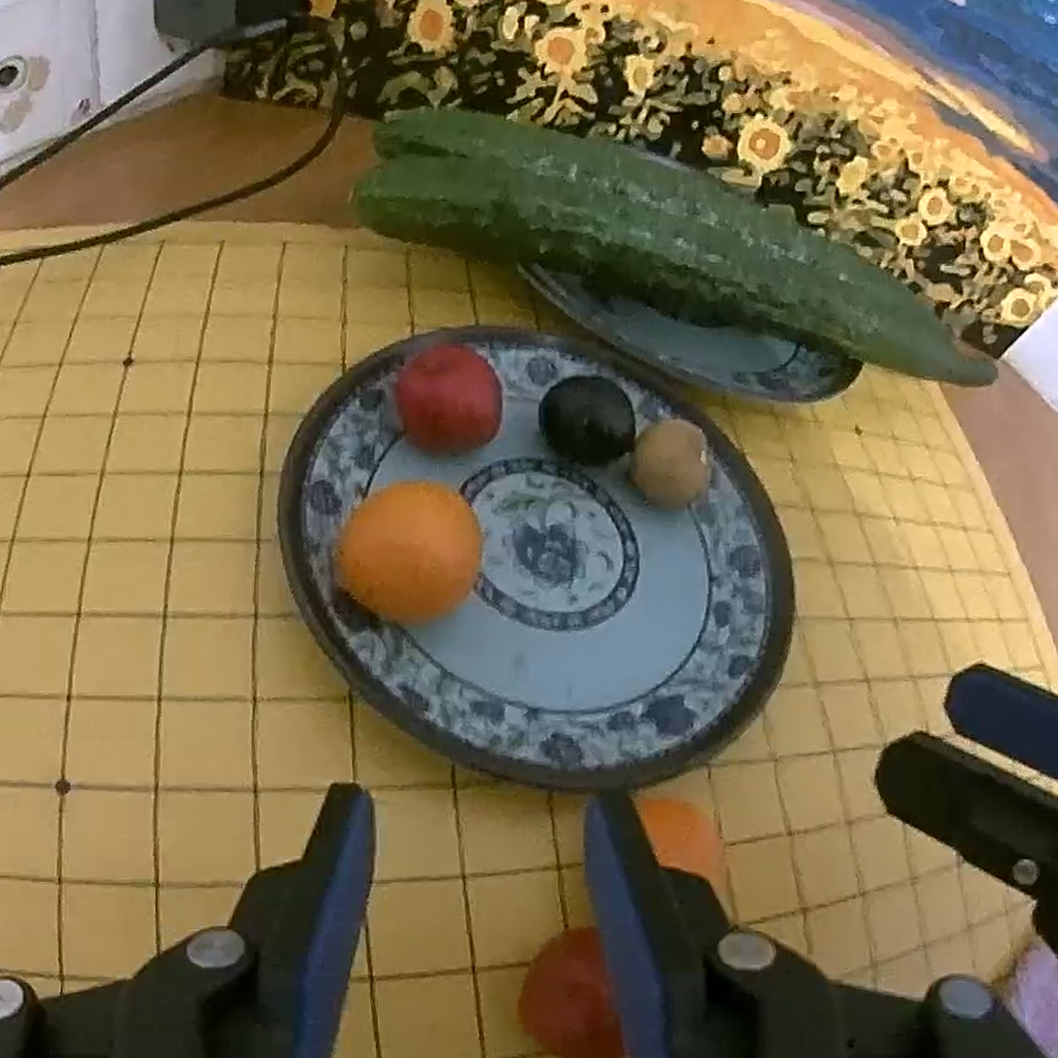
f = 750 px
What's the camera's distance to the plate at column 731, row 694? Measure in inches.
It's about 7.6 in away.
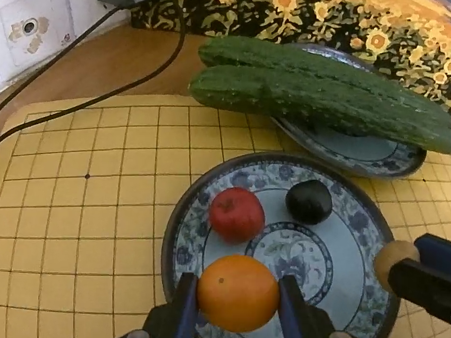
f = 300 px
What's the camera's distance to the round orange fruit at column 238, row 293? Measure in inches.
It's about 4.1 in away.
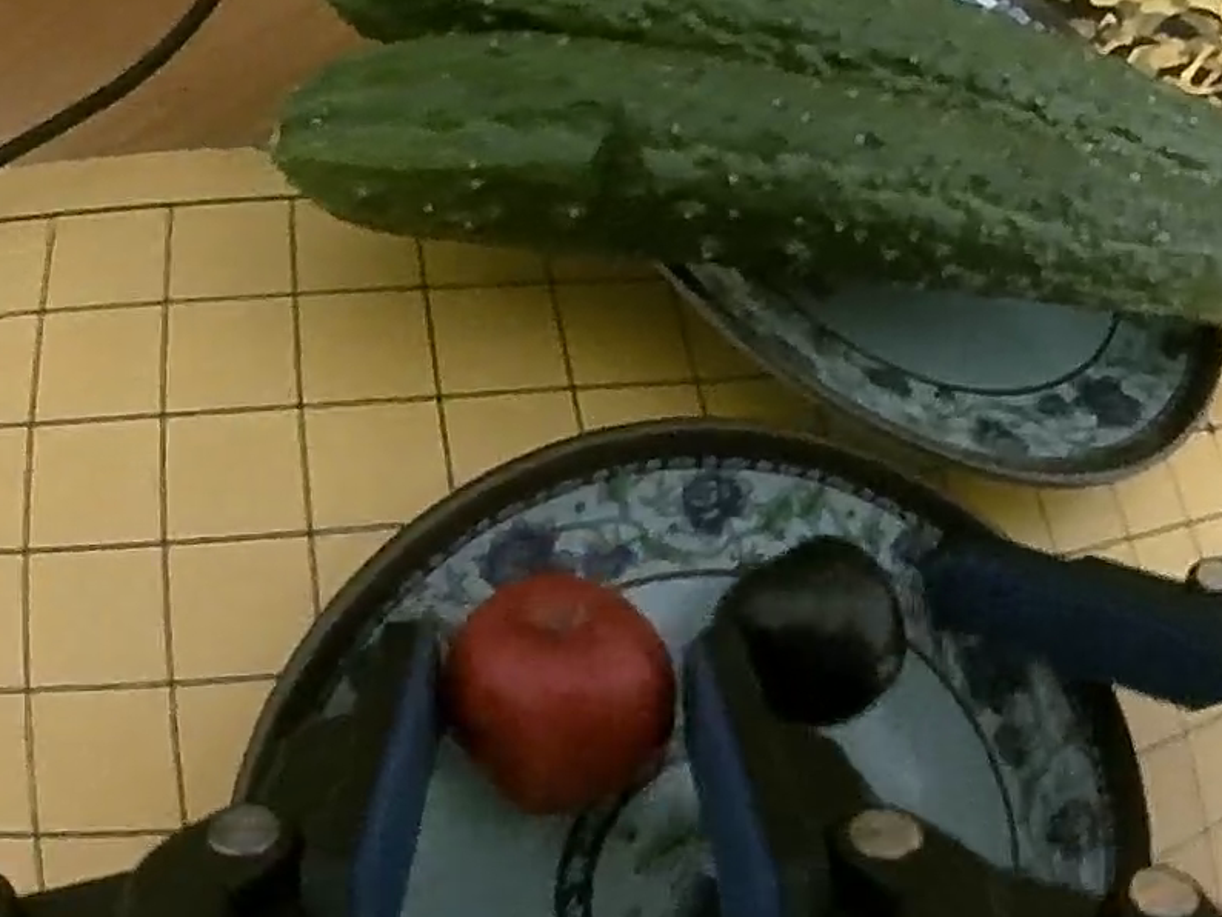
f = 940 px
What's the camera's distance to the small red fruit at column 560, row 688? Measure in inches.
It's about 4.2 in away.
